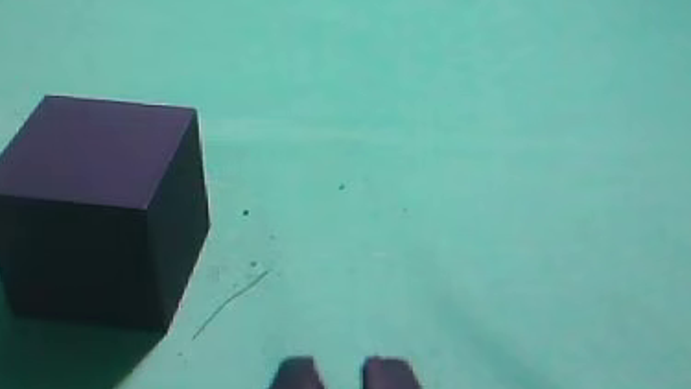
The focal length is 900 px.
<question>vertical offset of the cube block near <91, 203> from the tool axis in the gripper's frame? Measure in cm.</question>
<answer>4.7 centimeters down</answer>
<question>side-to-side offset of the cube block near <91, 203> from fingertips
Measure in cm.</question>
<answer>6.8 centimeters to the left</answer>
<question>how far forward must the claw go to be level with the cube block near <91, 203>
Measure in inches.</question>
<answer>About 5.3 inches</answer>
